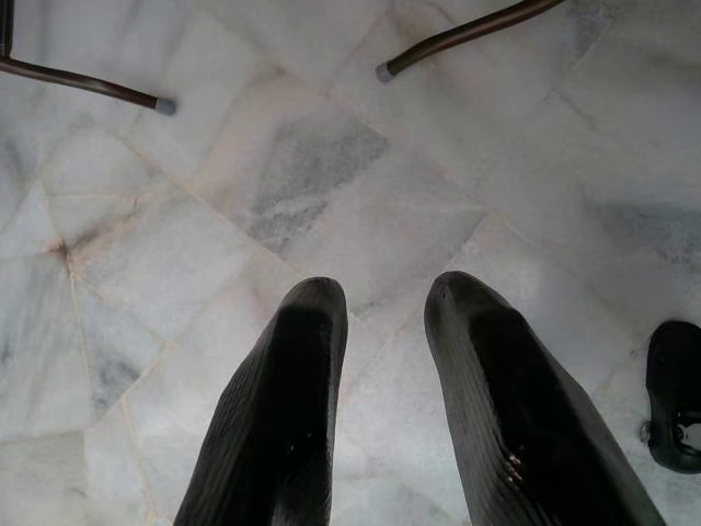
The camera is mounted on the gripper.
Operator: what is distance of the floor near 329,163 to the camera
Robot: Around 0.701 meters
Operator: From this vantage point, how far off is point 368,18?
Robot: Around 0.698 meters
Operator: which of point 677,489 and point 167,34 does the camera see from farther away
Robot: Point 167,34
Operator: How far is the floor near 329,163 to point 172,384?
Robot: Around 0.446 meters
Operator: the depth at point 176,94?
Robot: Around 0.774 meters
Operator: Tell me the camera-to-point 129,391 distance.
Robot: Around 0.757 meters
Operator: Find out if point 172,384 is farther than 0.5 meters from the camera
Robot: Yes
